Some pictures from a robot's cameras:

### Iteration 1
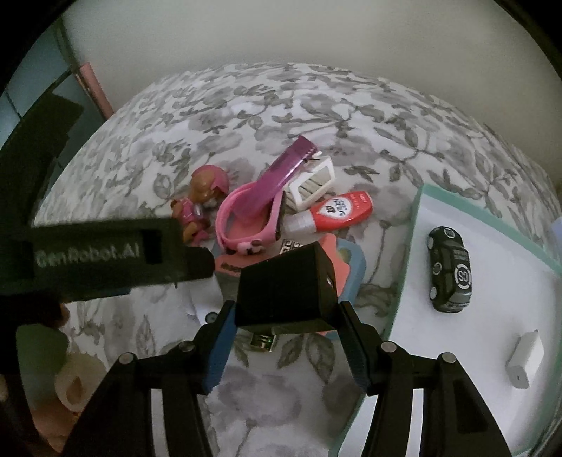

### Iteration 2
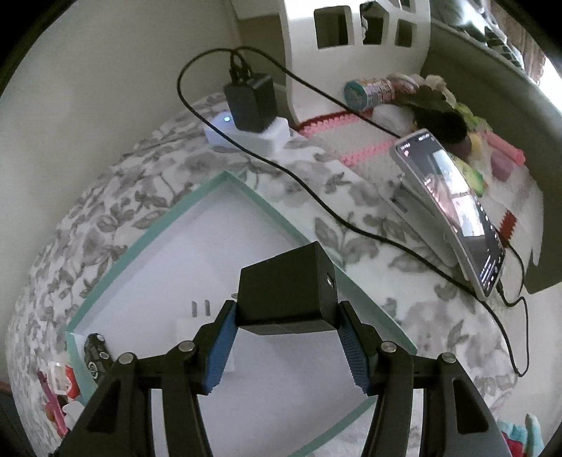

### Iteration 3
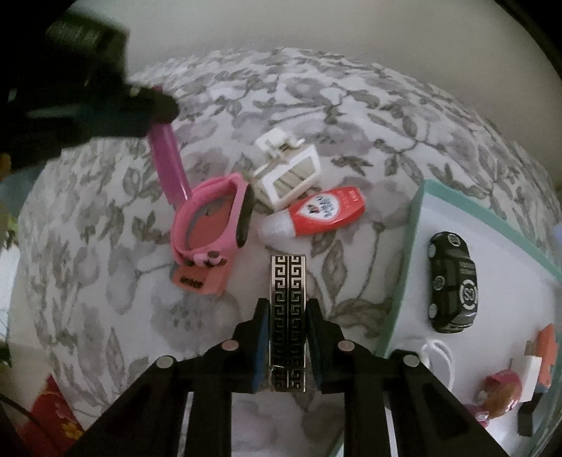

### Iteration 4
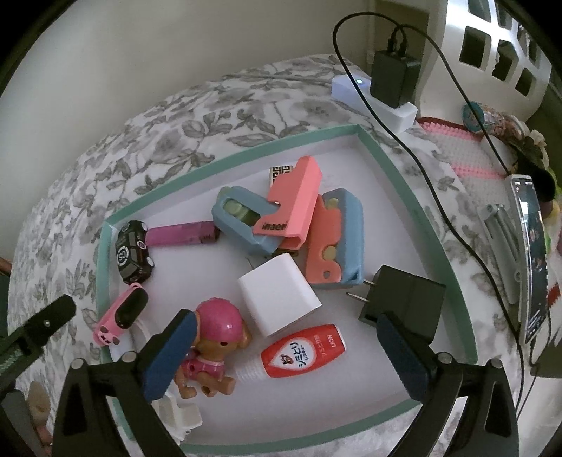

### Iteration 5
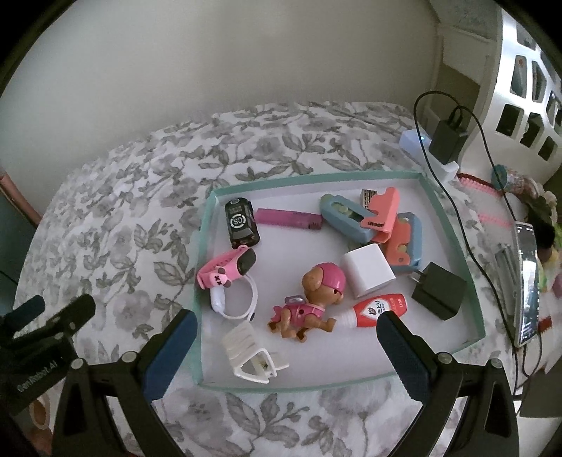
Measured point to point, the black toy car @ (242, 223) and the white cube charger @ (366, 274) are 0.139 m apart.
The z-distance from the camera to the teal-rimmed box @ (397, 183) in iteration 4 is 0.158 m.
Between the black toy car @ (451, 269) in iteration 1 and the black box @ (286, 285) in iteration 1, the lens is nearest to the black box.
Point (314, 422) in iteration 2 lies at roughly 0.123 m from the camera.
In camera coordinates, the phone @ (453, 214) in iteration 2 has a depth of 0.139 m.
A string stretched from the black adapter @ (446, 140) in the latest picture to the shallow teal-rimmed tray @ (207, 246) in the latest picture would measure 0.368 m.
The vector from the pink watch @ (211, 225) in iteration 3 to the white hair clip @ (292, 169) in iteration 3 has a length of 0.066 m.
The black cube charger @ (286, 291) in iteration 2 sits 0.099 m from the camera.
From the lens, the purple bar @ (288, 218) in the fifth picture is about 0.253 m away.
